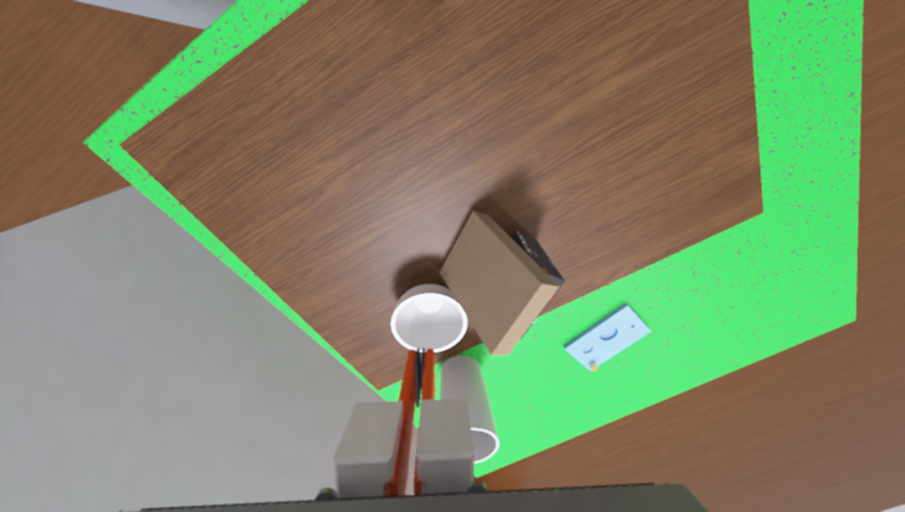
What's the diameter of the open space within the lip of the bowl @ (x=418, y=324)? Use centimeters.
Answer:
8.3
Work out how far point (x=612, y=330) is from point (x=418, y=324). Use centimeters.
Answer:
28.9
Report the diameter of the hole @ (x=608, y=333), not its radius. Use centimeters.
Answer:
2.8
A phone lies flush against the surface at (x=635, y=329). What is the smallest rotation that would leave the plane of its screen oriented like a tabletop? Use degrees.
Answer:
0
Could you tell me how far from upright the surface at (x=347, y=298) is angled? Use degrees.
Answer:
90
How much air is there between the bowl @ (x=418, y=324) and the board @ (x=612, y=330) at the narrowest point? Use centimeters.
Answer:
18.1
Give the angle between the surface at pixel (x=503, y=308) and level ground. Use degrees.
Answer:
67
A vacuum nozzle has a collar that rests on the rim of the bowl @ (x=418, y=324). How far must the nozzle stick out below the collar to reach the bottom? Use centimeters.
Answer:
4.6
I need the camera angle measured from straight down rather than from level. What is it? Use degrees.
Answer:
29
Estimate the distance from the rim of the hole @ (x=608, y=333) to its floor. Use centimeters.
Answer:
0.5
